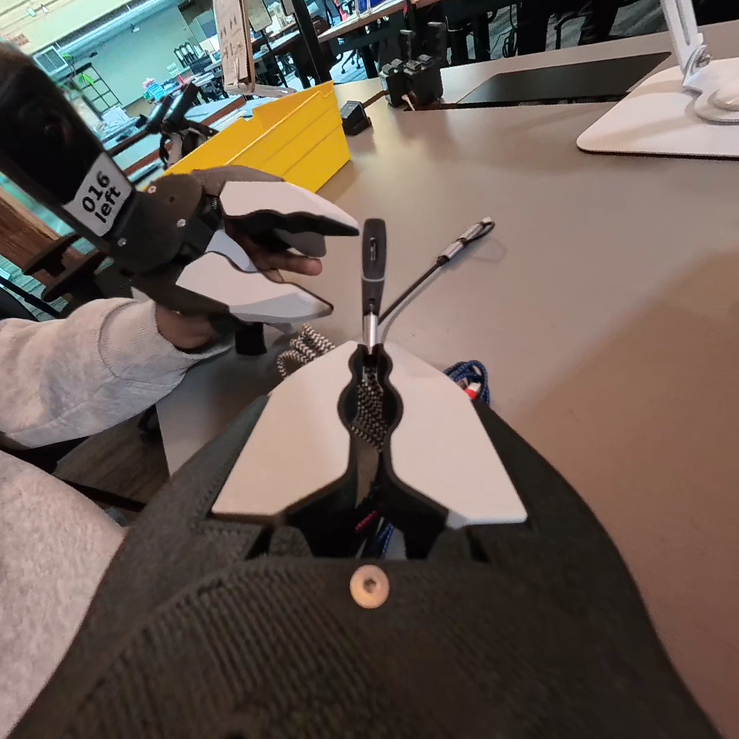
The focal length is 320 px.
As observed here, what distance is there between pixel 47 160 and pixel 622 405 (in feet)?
1.017

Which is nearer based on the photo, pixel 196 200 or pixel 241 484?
pixel 241 484

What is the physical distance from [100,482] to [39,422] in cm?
149.8

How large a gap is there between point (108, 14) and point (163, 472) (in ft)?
21.922

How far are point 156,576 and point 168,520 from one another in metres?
0.011

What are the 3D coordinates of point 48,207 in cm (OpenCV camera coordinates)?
(-17.0, -8.6, 17.1)

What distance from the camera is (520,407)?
0.190 meters

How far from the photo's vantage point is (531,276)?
9.66 inches

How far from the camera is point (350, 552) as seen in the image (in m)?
0.176

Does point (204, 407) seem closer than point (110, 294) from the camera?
Yes

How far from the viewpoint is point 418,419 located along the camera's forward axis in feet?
0.293

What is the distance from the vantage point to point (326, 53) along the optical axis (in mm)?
2866

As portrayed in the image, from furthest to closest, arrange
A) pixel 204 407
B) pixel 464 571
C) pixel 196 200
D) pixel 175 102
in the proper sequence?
pixel 175 102 → pixel 204 407 → pixel 196 200 → pixel 464 571

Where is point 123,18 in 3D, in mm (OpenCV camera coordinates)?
(-3412, -4879, 4419)

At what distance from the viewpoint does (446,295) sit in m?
0.267

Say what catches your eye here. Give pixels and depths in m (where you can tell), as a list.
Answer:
- hub (373, 253): 0.117 m
- black-and-white braided cable (305, 347)
- yellow bin (278, 140): 0.423 m

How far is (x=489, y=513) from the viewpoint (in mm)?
66

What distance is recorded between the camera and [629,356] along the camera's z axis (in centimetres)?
18.3
